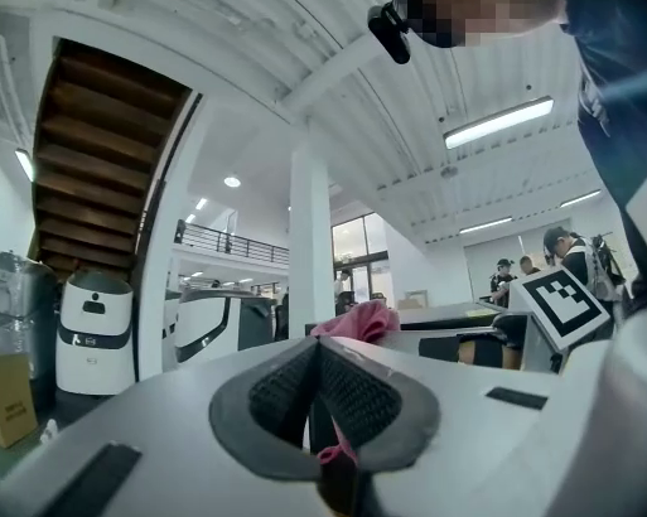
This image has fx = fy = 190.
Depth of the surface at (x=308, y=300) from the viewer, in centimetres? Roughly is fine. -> 124 cm.
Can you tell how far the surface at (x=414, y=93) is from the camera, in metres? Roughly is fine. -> Roughly 1.29 m.
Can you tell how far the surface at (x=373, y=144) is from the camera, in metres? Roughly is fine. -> Roughly 1.95 m.
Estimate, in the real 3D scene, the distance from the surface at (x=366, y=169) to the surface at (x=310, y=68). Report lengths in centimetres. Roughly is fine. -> 150 cm
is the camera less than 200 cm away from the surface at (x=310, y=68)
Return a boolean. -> True
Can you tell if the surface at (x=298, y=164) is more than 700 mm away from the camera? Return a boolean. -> True
